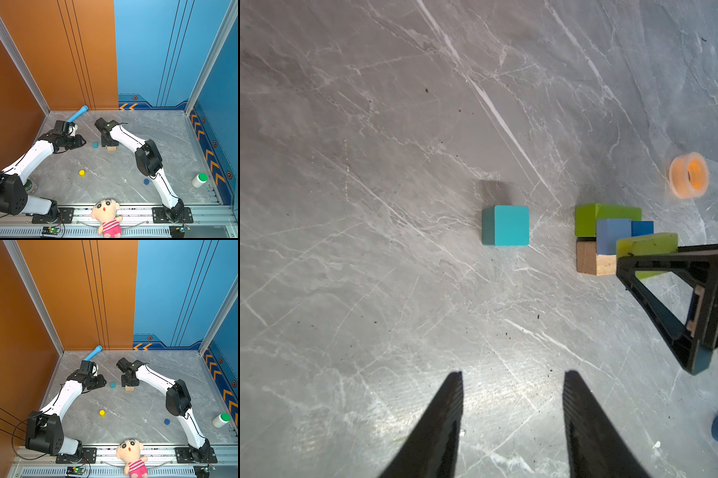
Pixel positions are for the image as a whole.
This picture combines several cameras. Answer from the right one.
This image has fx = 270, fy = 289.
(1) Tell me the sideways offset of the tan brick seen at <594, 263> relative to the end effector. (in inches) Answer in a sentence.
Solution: Laterally, the tan brick seen at <594, 263> lies away from the gripper tips by 3.0 inches right.
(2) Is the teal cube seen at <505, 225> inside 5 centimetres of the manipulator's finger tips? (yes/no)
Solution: no
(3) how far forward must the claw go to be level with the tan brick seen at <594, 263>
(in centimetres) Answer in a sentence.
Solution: In the pointing direction, the distance still to close between the jaws and the tan brick seen at <594, 263> is 14.8 centimetres.
